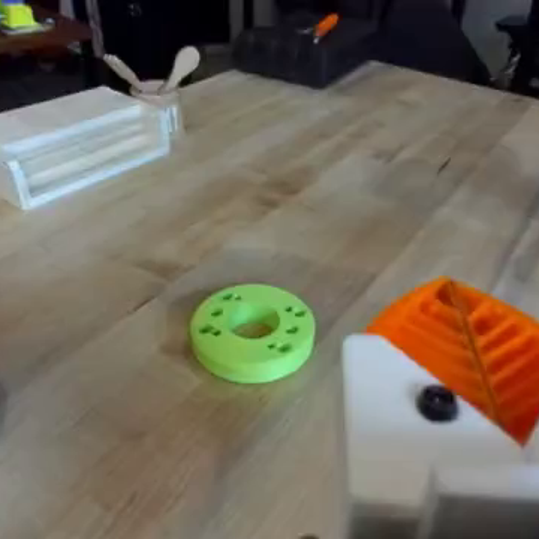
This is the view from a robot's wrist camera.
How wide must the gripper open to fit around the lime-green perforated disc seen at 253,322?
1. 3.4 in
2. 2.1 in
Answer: 1. 3.4 in
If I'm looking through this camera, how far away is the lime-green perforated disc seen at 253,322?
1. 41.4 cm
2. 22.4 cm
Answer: 1. 41.4 cm
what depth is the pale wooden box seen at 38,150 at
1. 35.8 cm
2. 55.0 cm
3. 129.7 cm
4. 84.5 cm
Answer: 2. 55.0 cm
